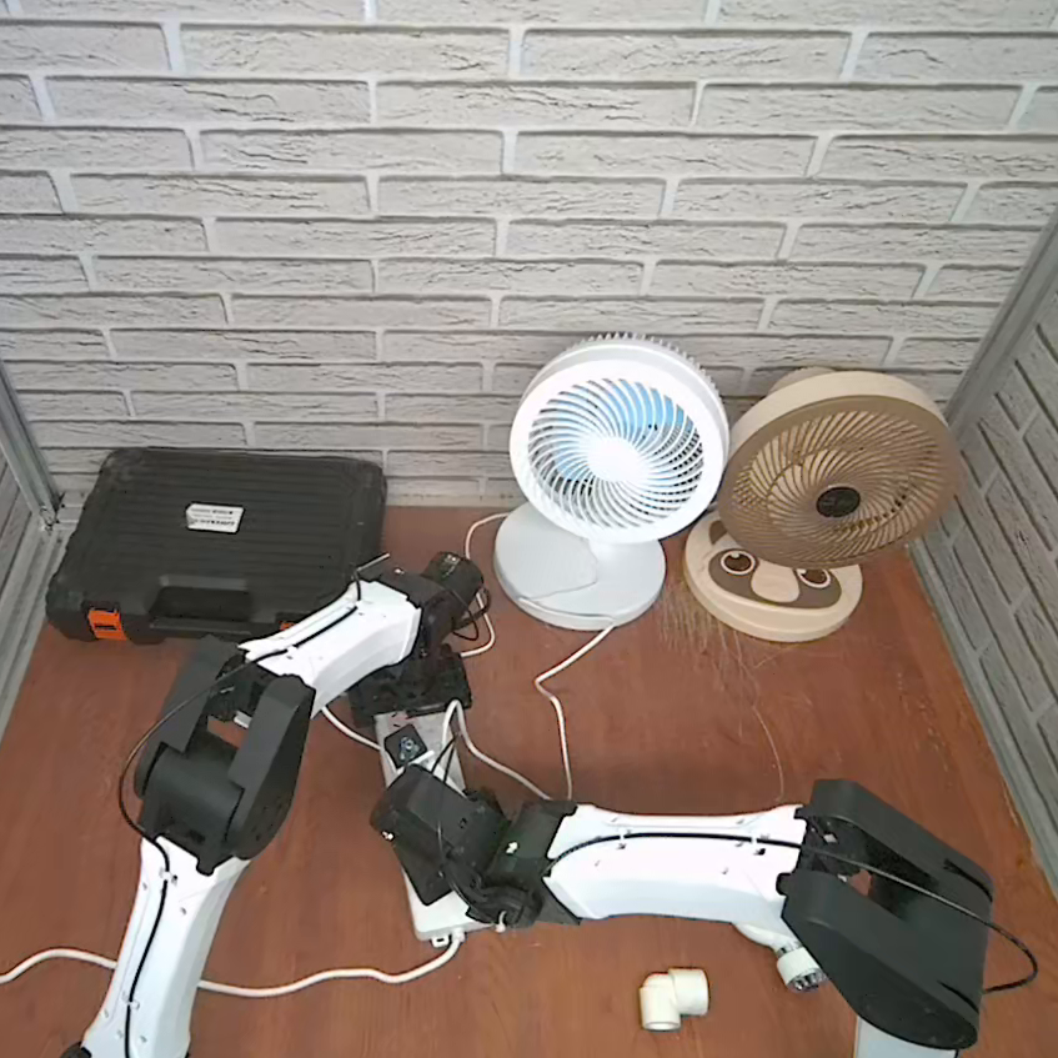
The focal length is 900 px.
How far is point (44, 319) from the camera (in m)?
1.054
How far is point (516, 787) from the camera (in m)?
0.951
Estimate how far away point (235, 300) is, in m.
1.040
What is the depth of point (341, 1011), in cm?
82.4
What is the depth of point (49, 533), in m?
1.241
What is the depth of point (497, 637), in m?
1.083
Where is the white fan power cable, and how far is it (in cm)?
(555, 665), 105.2 cm
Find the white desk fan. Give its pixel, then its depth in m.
(617, 446), 0.905 m
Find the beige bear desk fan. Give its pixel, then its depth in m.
(832, 477), 0.921 m
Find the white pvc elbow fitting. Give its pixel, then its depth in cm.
(665, 997), 80.9 cm
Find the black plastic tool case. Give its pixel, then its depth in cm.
(169, 547), 108.8 cm
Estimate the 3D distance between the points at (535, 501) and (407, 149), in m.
0.378
